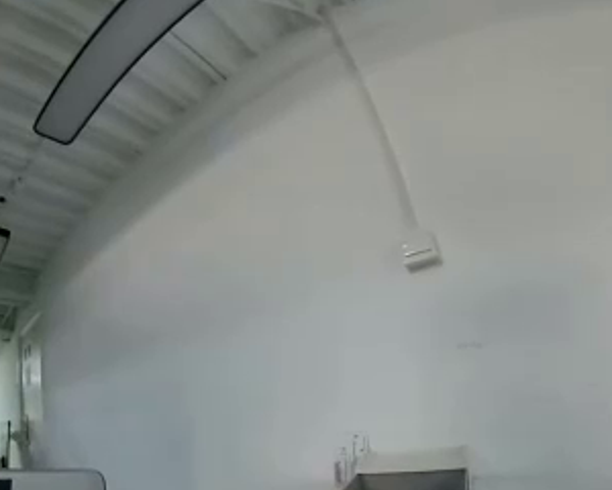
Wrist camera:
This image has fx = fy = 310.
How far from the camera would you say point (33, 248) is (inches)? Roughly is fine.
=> 87 in
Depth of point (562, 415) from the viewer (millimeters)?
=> 498 mm
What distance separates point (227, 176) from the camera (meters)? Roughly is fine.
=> 1.28 m
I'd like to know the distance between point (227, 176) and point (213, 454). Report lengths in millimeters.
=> 1073 mm
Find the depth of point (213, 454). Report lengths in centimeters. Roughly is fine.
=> 87 cm
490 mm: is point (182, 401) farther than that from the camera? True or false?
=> true
